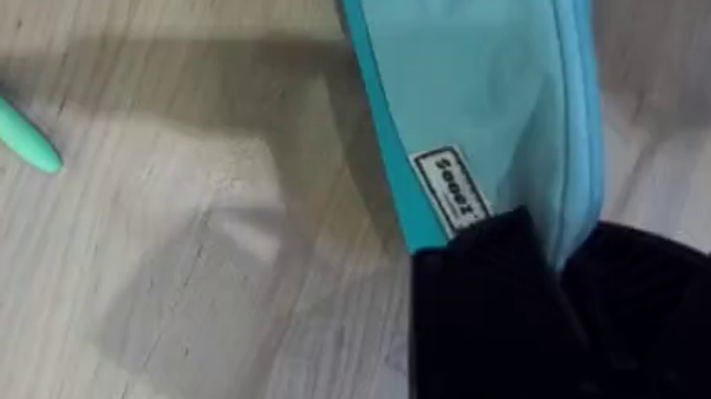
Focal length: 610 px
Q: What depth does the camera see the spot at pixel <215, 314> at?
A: Its depth is about 242 millimeters.
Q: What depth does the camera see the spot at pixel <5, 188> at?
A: Its depth is about 226 millimeters.
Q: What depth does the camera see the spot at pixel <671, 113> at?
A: Its depth is about 273 millimeters.
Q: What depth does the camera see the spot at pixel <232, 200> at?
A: Its depth is about 240 millimeters.
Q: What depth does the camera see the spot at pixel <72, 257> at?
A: Its depth is about 232 millimeters.
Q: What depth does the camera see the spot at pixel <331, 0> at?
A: Its depth is about 242 millimeters.
